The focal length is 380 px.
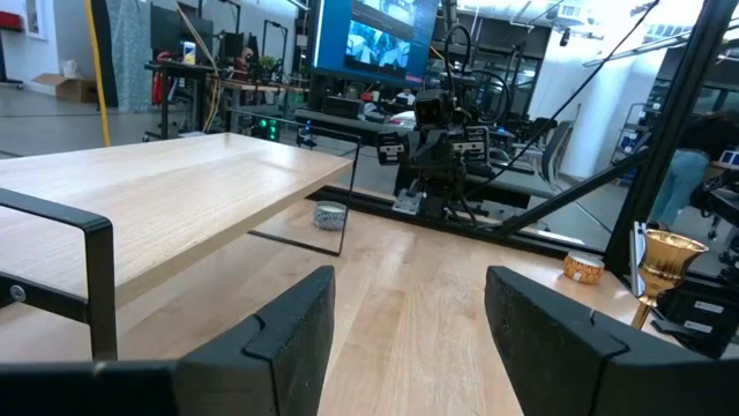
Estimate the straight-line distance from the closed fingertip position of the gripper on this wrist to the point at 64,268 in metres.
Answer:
0.16

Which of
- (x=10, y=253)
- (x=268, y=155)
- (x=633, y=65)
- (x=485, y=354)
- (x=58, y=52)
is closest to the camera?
(x=10, y=253)

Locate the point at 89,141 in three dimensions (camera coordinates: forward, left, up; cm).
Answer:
(385.6, 295.0, 73.0)

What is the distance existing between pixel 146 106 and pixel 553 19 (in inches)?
185.68

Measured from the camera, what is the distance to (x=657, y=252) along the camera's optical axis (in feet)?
0.73

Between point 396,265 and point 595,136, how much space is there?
4.23 m

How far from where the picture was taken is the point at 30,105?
4763mm

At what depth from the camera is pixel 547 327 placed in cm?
7.3

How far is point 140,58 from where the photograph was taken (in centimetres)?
423.1

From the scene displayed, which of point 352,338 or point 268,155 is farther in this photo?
point 268,155

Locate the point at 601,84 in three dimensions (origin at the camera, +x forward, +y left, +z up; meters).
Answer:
(3.900, -2.409, 1.333)

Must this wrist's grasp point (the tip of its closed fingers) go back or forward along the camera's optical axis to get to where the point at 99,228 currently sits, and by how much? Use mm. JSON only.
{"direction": "forward", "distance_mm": 33}

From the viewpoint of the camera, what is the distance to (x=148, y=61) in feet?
13.34

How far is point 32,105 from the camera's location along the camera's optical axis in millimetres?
4790

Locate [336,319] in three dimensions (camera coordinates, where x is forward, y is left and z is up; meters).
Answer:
(0.423, 0.040, -0.122)

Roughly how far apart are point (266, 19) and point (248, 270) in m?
4.74

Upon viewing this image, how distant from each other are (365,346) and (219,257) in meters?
0.25

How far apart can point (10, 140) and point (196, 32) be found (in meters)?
2.08

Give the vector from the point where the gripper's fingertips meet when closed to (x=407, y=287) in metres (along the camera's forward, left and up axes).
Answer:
(0.411, -0.038, -0.086)

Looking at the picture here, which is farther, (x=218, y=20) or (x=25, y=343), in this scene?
(x=218, y=20)

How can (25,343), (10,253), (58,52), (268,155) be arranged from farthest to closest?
(58,52) → (268,155) → (25,343) → (10,253)

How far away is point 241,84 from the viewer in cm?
448.6

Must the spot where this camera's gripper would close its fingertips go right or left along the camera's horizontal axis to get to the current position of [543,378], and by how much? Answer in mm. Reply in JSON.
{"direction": "right", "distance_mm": 25}

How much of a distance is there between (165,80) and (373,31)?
3.80m

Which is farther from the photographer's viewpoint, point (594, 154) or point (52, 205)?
point (594, 154)

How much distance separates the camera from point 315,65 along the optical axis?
1048mm

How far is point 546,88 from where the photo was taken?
4.01 metres
